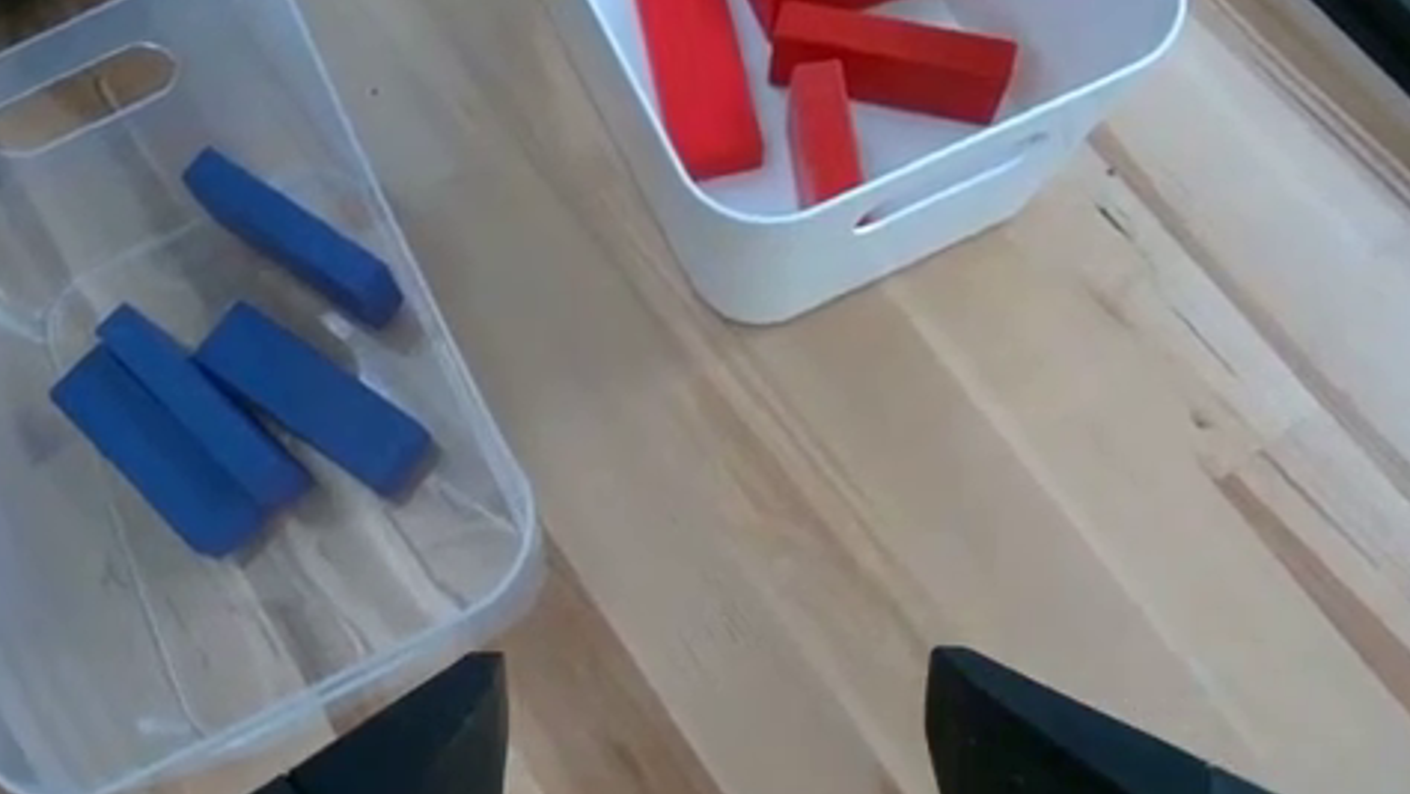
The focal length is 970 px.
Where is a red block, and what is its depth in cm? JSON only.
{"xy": [920, 69], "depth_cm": 30.5}
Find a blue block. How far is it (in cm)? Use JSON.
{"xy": [293, 236], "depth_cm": 30.4}
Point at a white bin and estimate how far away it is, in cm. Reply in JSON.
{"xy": [774, 257], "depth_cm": 25.8}
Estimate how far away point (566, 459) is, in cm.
30.9
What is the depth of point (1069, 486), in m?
0.30
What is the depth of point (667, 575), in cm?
30.0
